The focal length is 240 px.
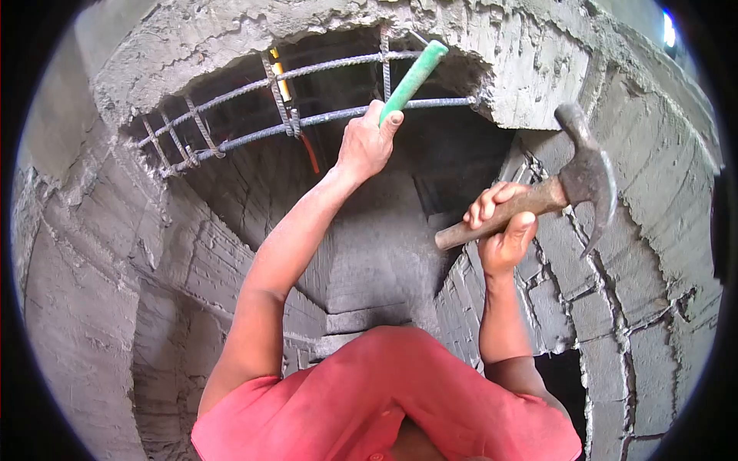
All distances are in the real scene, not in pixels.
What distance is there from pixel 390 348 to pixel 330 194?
0.259m

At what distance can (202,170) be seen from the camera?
2.094 ft

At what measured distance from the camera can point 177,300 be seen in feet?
1.459

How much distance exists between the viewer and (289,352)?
3.540 ft

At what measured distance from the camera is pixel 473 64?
0.331 m

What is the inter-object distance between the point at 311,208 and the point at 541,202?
0.988ft

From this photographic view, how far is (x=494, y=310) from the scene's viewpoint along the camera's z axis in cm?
30.8

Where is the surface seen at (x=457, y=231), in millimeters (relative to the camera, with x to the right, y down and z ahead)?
(130, 9, 338)

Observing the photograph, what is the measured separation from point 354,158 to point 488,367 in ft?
1.480

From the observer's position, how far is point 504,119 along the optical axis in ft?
1.330

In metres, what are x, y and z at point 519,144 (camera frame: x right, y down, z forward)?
(0.529, -0.290, 0.685)

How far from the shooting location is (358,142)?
1.096ft

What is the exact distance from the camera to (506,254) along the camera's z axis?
22.9 centimetres

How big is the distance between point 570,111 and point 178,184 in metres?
0.750

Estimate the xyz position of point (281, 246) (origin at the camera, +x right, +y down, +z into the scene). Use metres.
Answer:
(-0.133, 0.030, 0.333)

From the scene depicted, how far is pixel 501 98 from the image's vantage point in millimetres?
363

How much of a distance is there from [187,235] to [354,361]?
0.539m
